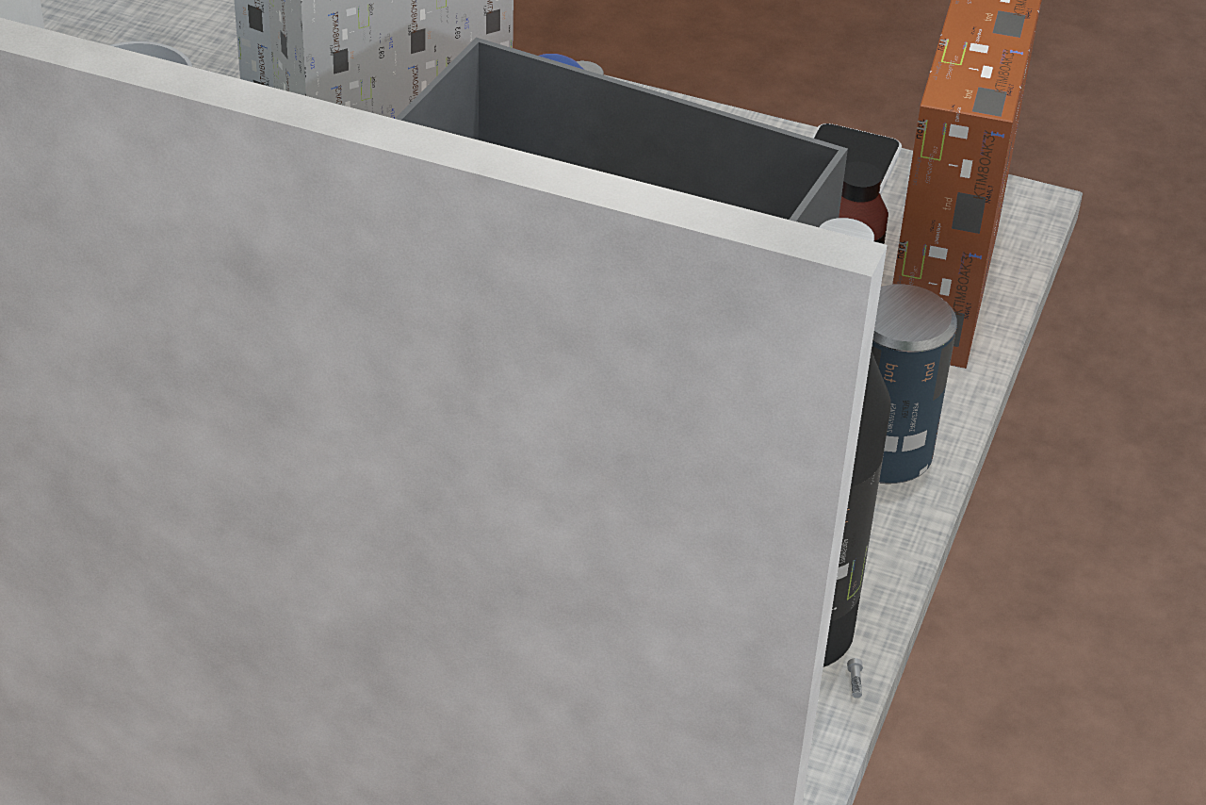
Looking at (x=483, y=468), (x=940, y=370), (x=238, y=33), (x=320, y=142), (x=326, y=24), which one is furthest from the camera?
(x=238, y=33)

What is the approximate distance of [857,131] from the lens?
1.80 metres

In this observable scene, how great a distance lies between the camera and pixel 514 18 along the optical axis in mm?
3305

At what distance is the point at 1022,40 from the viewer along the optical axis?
154.1cm

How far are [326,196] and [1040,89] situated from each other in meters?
2.48

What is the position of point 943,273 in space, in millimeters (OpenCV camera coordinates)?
(231, -87, 1558)

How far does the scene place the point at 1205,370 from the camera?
9.085 feet

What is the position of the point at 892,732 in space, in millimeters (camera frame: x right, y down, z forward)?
(293, 334, 2320)

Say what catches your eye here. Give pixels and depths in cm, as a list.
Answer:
- box [965,155]: 149.3 cm

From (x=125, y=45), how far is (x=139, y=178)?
0.86 meters

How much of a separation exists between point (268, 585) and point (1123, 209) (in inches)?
85.31

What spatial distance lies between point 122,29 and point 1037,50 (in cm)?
174.8

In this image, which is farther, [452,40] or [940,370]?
[452,40]

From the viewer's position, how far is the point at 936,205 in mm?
1524

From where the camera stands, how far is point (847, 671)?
1.39 m

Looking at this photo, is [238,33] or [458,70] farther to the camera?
[238,33]

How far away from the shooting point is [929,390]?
4.793 ft

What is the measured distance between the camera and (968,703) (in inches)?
92.66
